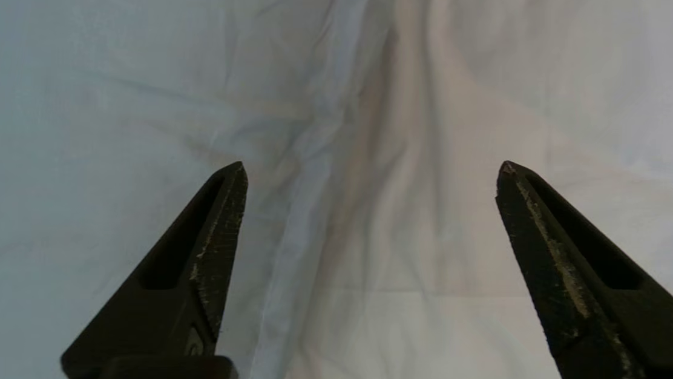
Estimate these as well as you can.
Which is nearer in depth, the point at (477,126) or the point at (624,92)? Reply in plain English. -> In this photo, of the point at (477,126) and the point at (624,92), the one closer to the camera is the point at (624,92).
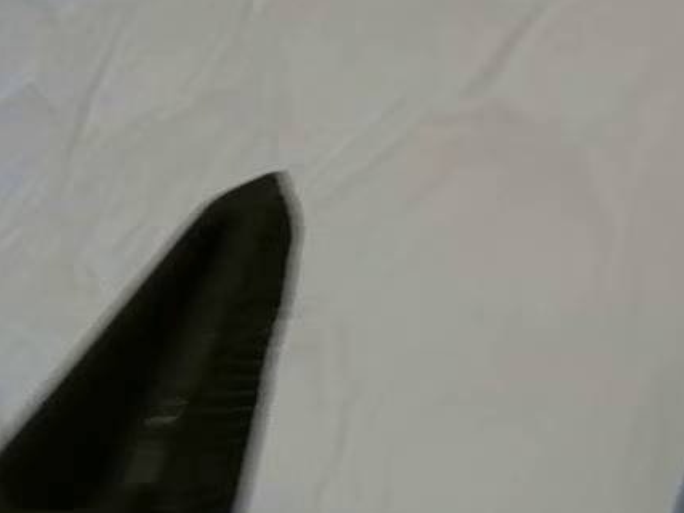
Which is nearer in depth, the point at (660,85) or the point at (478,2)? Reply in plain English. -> In this photo, of the point at (660,85) and the point at (478,2), the one closer to the camera is the point at (660,85).
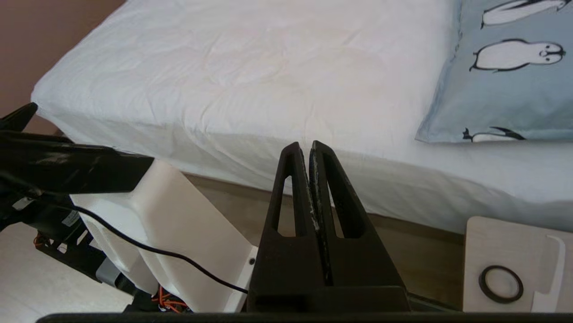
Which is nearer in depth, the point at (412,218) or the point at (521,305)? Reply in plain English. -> In this photo, of the point at (412,218) and the point at (521,305), the one closer to the camera is the point at (521,305).
